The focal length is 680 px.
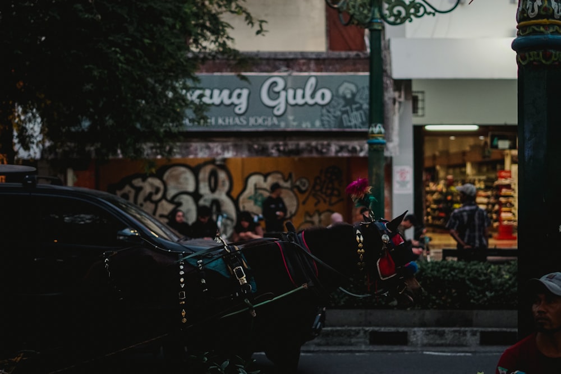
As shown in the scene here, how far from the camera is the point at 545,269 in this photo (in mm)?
3750

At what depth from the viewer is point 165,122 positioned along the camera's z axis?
10953mm

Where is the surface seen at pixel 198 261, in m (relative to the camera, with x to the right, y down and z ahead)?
(-0.63, 0.57, 5.15)

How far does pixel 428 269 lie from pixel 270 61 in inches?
348

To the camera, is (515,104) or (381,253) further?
(515,104)

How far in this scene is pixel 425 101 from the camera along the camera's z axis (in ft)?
55.4

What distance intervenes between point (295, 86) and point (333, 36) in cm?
196

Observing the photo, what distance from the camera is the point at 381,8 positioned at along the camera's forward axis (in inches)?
368

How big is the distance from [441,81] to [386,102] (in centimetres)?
151

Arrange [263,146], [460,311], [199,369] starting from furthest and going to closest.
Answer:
[263,146]
[460,311]
[199,369]

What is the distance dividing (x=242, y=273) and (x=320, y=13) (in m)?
13.4

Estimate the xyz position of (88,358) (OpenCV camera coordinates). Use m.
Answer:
(-1.49, 1.33, 5.23)

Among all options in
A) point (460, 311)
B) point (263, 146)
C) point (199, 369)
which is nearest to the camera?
point (199, 369)

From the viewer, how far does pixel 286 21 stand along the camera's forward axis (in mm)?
17281

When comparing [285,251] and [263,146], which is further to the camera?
[263,146]

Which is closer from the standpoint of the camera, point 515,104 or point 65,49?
point 65,49

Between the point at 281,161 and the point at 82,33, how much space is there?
357 inches

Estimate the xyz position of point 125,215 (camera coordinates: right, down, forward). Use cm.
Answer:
(-166, 31, 723)

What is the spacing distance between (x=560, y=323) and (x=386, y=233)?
1.96 metres

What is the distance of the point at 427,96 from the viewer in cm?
1688

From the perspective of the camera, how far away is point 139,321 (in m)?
5.29

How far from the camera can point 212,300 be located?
5.04m

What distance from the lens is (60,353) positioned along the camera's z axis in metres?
5.35
